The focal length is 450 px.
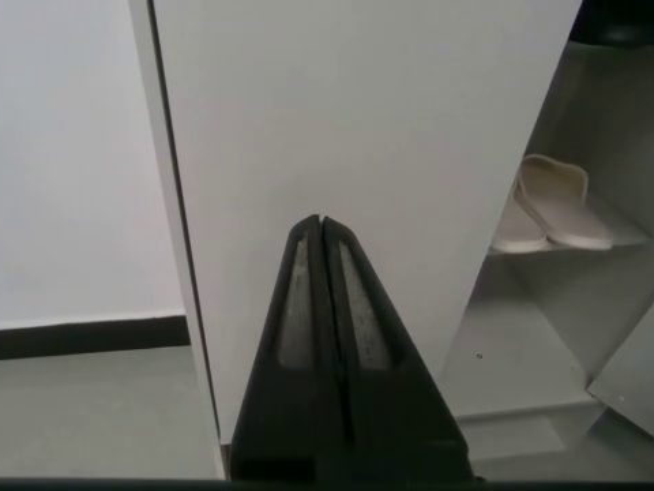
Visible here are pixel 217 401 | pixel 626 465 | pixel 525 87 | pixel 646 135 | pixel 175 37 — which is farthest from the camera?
pixel 626 465

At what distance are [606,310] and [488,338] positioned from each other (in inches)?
5.40

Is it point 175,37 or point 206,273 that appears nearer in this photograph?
point 175,37

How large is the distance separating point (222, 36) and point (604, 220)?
450 mm

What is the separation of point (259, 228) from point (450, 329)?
206mm

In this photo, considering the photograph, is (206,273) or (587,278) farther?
(587,278)

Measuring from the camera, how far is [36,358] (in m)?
0.652

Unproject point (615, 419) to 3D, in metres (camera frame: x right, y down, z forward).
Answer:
(0.422, 0.257, 0.695)

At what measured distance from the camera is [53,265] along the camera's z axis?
57.3cm

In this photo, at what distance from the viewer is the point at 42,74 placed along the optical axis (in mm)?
432

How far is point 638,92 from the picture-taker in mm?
492

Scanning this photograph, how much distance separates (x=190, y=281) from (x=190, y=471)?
391 millimetres

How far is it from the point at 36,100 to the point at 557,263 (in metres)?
0.661

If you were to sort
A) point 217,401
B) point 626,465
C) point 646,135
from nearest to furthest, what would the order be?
point 217,401 → point 646,135 → point 626,465

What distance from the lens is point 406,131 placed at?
0.858 ft

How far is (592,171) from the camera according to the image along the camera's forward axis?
1.834ft

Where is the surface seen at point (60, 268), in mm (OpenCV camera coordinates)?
(-364, 31, 578)

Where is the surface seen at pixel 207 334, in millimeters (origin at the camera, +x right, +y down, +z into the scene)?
(-89, 66, 325)

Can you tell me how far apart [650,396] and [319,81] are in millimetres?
499

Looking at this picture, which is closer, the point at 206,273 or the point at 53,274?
the point at 206,273

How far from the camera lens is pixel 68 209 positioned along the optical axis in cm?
52.8

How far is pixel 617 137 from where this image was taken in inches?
20.45

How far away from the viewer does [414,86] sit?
9.65 inches
